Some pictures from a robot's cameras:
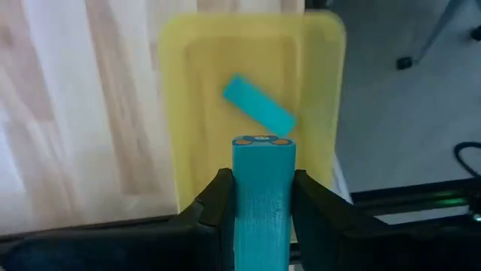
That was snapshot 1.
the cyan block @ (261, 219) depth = 95 mm
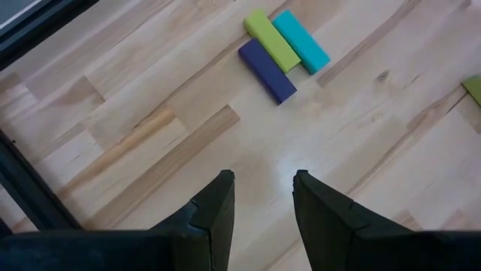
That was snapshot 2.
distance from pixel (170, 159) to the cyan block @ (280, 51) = 169 mm
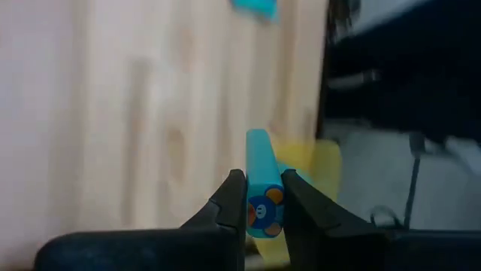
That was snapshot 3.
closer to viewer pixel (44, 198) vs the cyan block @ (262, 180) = the cyan block @ (262, 180)
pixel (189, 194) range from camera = 379 mm
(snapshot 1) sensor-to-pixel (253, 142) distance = 92 mm
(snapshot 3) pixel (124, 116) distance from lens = 333 mm
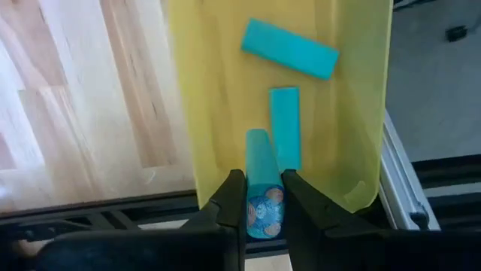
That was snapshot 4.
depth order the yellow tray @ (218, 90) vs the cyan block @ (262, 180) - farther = the yellow tray
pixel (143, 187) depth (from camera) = 241 mm
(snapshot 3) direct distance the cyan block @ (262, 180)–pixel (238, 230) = 32 mm
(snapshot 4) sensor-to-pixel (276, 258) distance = 265 mm
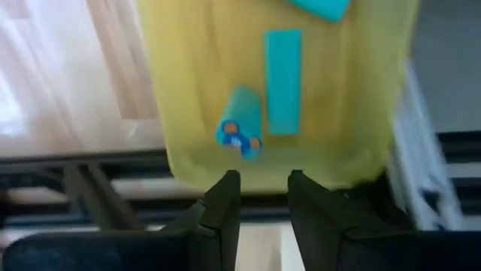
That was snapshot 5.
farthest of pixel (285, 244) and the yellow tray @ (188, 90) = pixel (285, 244)
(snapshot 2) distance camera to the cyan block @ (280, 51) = 268 mm
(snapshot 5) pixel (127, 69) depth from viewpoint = 193 mm
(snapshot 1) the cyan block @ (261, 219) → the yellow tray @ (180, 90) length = 169 mm
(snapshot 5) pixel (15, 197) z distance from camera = 240 mm
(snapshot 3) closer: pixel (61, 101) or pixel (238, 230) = pixel (238, 230)
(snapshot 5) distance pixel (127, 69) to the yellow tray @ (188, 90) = 56 mm
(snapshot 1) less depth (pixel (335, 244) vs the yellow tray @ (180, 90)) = pixel (335, 244)
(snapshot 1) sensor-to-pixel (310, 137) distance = 240 mm
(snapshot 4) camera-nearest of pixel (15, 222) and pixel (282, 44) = pixel (282, 44)
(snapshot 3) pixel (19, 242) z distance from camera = 300 mm
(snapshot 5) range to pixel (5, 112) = 211 mm
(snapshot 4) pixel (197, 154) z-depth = 185 mm
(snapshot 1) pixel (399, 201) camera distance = 288 mm
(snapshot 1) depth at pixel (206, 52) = 224 mm
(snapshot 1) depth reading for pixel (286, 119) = 240 mm
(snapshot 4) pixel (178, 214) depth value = 228 mm
